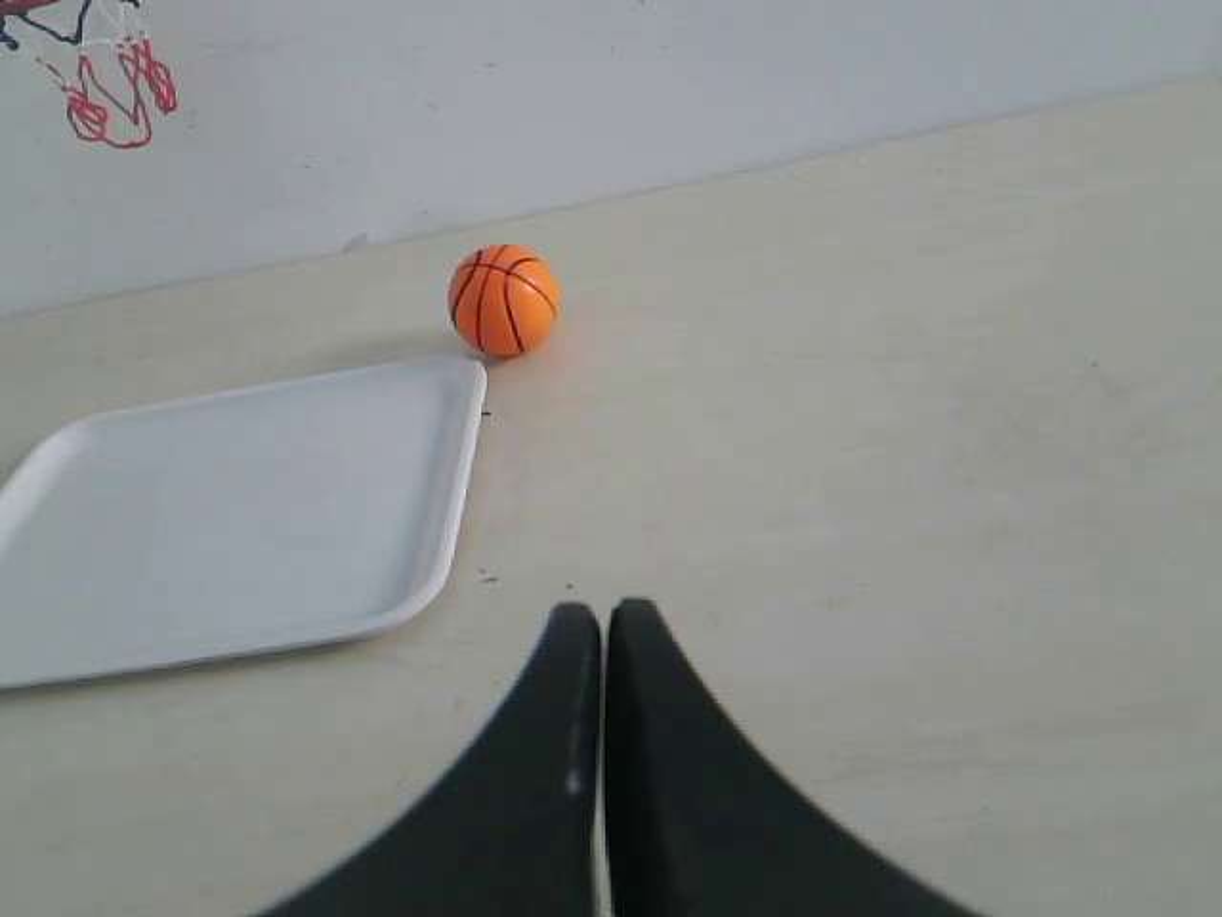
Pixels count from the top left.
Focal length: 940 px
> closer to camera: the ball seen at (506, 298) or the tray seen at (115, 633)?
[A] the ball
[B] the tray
[B] the tray
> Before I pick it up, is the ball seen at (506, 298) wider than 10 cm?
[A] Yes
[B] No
[B] No
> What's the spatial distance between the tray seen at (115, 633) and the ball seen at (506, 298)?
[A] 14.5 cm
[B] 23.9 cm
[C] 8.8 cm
[B] 23.9 cm
